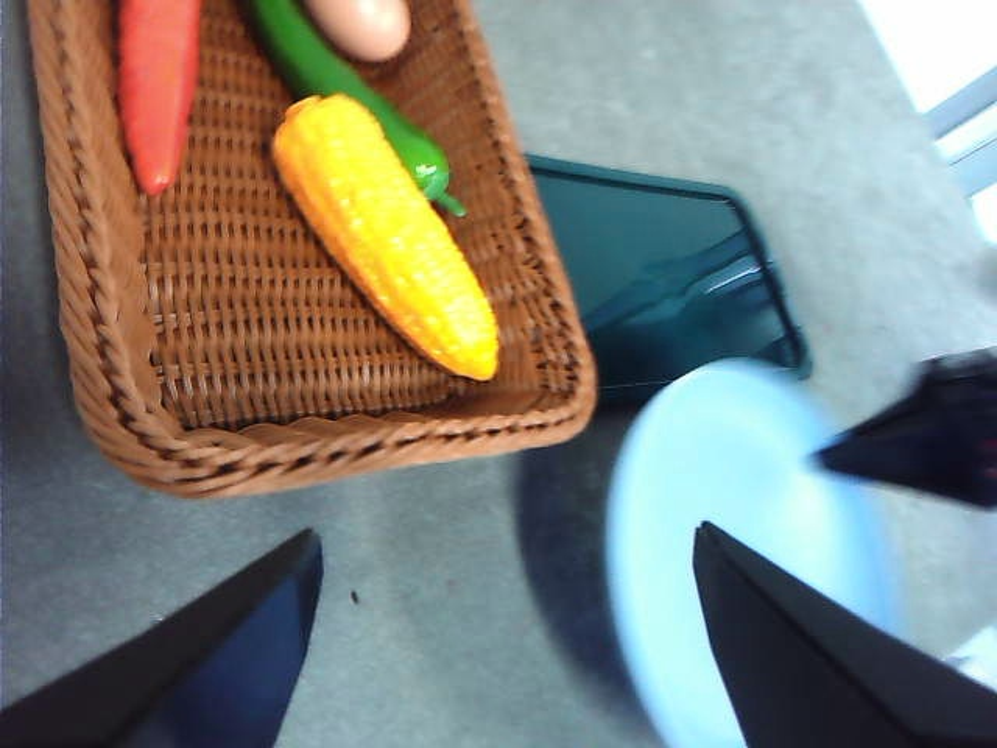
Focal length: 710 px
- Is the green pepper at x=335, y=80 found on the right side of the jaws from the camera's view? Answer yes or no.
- No.
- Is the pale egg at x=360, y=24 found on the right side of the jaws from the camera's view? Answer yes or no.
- No.
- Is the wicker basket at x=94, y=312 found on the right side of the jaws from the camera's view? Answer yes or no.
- No.
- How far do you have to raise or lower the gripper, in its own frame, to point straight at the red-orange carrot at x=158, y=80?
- 8.2 cm up.
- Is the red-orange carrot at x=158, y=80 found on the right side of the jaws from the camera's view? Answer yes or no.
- No.
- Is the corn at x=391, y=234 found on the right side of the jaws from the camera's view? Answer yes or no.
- No.
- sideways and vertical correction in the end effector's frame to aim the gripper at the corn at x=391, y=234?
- 5.0 cm left, 2.3 cm up.
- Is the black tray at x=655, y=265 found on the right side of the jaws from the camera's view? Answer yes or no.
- Yes.
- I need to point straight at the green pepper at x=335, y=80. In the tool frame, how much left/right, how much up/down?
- 8.3 cm left, 8.4 cm up.
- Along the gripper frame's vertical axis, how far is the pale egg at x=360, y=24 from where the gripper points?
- 11.1 cm up.
